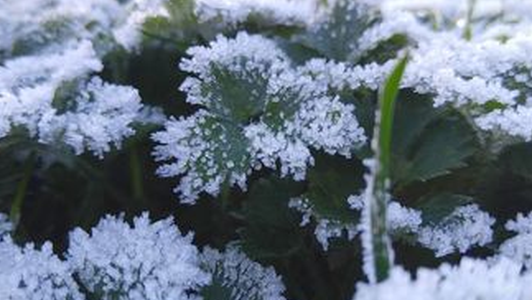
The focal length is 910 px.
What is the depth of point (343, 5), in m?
0.251
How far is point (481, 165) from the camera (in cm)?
22.1
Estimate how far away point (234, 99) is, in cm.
21.5
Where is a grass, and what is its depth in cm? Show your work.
Position in the image: (382, 172)
Opposite edges: (376, 279), (406, 55)
Apparent size = sqrt((406 - 376)**2 + (279 - 55)**2) = 226 px
Real size ~ 4.1 cm
Depth = focal length * real size / apparent size = 910 * 4.1 / 226 = 16.5 cm
